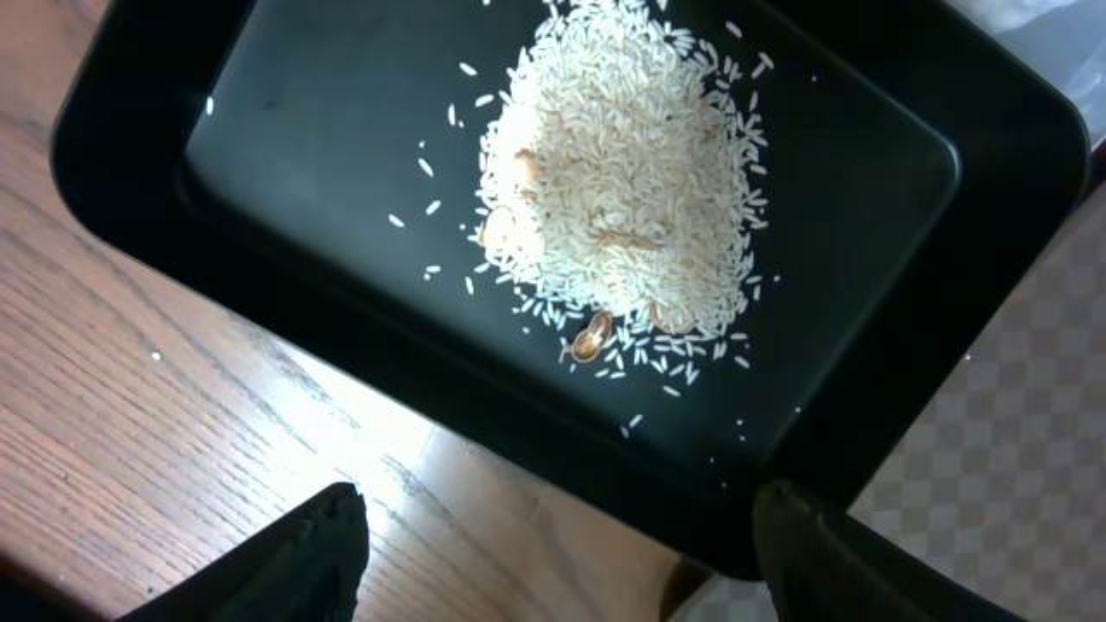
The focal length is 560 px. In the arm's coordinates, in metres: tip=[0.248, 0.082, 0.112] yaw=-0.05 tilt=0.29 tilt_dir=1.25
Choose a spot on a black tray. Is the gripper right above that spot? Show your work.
Black tray: at (927, 152)
Spot straight below the gripper: (529, 345)
Error right in the picture ≈ 0.148 m
Error up in the picture ≈ 0.075 m
Picture right, in the arm's axes = (cos(yaw), sin(yaw)) = (cos(-0.05), sin(-0.05)) = (0.999, -0.050)
Picture up, in the arm's axes = (-sin(yaw), cos(yaw)) = (0.050, 0.999)
Move = error right × picture right + error up × picture up = 0.148 × (0.999, -0.050) + 0.075 × (0.050, 0.999) = (0.152, 0.068) m
Goal = tip + move = (0.248, 0.082) + (0.152, 0.068) = (0.400, 0.150) m
Distance to move = √(0.152² + 0.068²) = 0.167 m
Lined up (within 0.02 m)? 0.167 ≥ 0.02, so no
